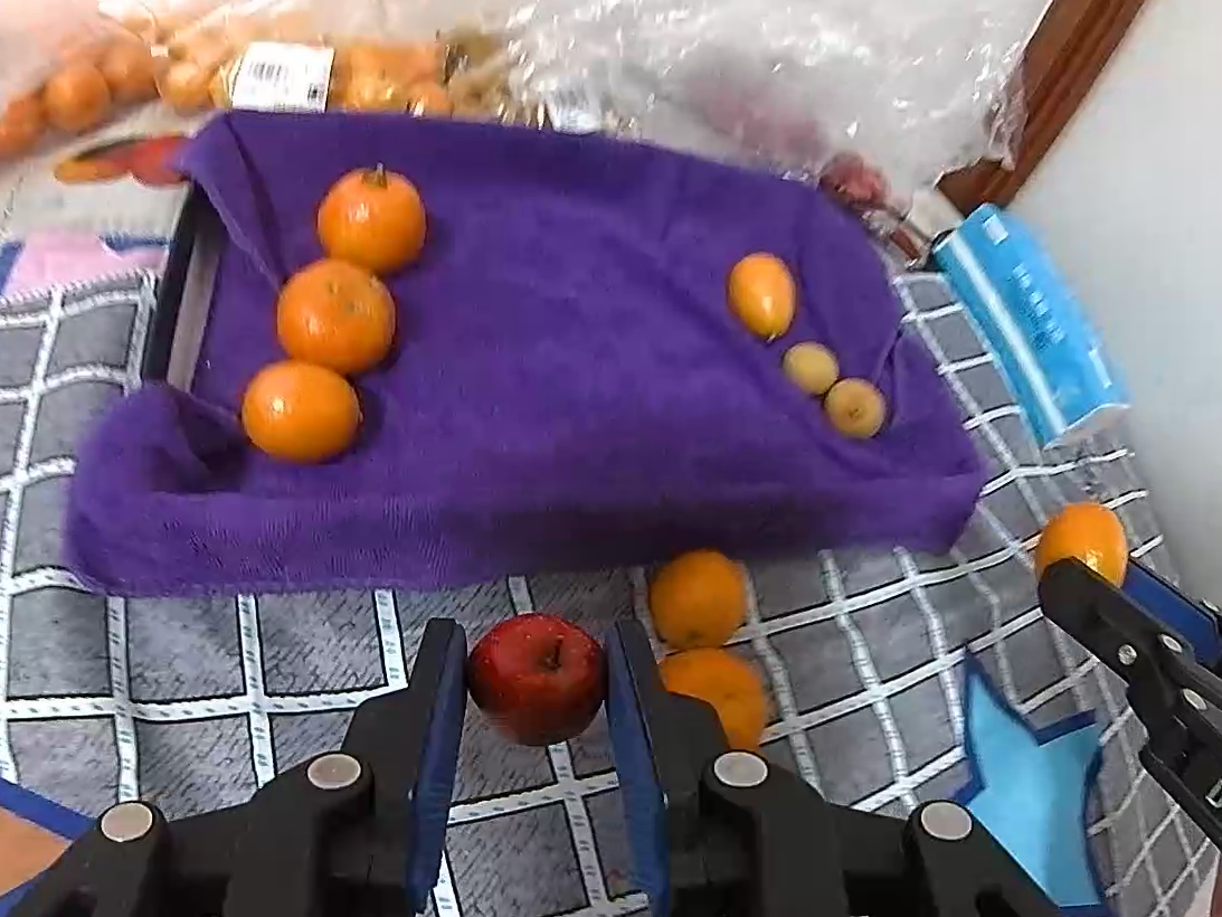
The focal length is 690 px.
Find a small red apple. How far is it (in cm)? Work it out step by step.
Location: (537, 677)
Opposite edges: (481, 637), (593, 719)
Size in the image = √((593 − 481)² + (719 − 637)²) = 139 px
Actual size ≈ 2.3 cm
Depth = focal length × actual size / size in the image = 690 × 2.3 / 139 = 11.4 cm
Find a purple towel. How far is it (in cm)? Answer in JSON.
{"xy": [546, 384], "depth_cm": 25.8}
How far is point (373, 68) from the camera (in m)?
0.308
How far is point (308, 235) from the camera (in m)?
0.266
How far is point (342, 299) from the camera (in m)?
0.215
